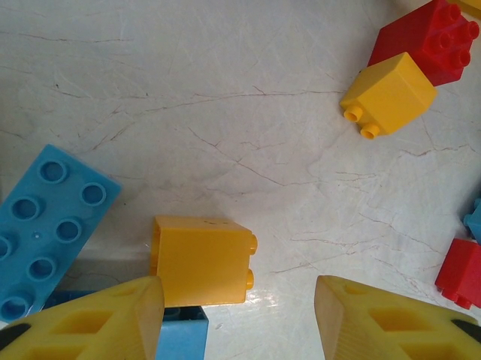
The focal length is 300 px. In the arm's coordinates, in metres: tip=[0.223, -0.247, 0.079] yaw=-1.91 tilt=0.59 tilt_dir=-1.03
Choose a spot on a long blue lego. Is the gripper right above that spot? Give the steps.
Long blue lego: pixel (471, 220)
Where the gripper would land: (210, 266)
Offset right in the image ≈ 0.199 m
Offset up in the image ≈ 0.004 m
Image right, in the arm's axes = (cos(yaw), sin(yaw)) = (cos(-1.91), sin(-1.91)) = (-0.333, -0.943)
Image up, in the arm's axes = (-sin(yaw), cos(yaw)) = (0.943, -0.333)
Move = offset right · image right + offset up · image up = 0.199 · (-0.333, -0.943) + 0.004 · (0.943, -0.333) = (-0.062, -0.189) m
New position = tip + move = (0.223, -0.247) + (-0.062, -0.189) = (0.161, -0.436) m
Length of the move = √((-0.062)² + (-0.189)²) = 0.199 m
Lined up (within 0.02 m)? 0.199 ≥ 0.02, so no
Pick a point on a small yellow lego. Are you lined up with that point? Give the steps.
Small yellow lego: pixel (391, 91)
Where the gripper would land: (210, 266)
Offset right in the image ≈ 0.100 m
Offset up in the image ≈ 0.082 m
Image right, in the arm's axes = (cos(yaw), sin(yaw)) = (cos(-1.91), sin(-1.91)) = (-0.333, -0.943)
Image up, in the arm's axes = (-sin(yaw), cos(yaw)) = (0.943, -0.333)
Move = offset right · image right + offset up · image up = 0.100 · (-0.333, -0.943) + 0.082 · (0.943, -0.333) = (0.044, -0.122) m
New position = tip + move = (0.223, -0.247) + (0.044, -0.122) = (0.267, -0.369) m
Length of the move = √(0.044² + (-0.122)²) = 0.130 m
Lined up (within 0.02 m)? 0.130 ≥ 0.02, so no
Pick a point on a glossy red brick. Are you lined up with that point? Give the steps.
Glossy red brick: pixel (437, 35)
Where the gripper would land: (210, 266)
Offset right in the image ≈ 0.114 m
Offset up in the image ≈ 0.108 m
Image right, in the arm's axes = (cos(yaw), sin(yaw)) = (cos(-1.91), sin(-1.91)) = (-0.333, -0.943)
Image up, in the arm's axes = (-sin(yaw), cos(yaw)) = (0.943, -0.333)
Move = offset right · image right + offset up · image up = 0.114 · (-0.333, -0.943) + 0.108 · (0.943, -0.333) = (0.064, -0.143) m
New position = tip + move = (0.223, -0.247) + (0.064, -0.143) = (0.287, -0.390) m
Length of the move = √(0.064² + (-0.143)²) = 0.157 m
Lined up (within 0.02 m)? 0.157 ≥ 0.02, so no
